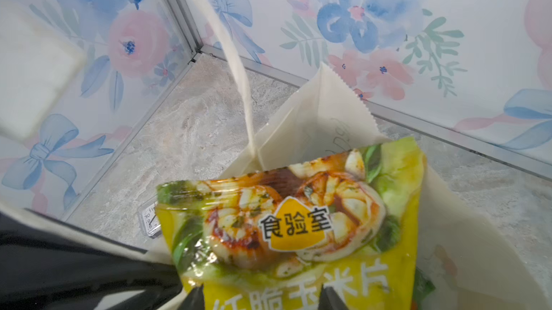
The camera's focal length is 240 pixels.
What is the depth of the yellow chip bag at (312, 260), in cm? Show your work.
Physical size ≈ 11.6 cm
Edges: (176, 266), (415, 257)
Size in the image = √((415 - 176)² + (266 - 257)²) = 239 px
Depth = focal length · physical size / size in the image = 240 · 11.6 / 239 = 11.6 cm
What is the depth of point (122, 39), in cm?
48.6
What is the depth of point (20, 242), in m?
0.09
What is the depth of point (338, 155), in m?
0.12
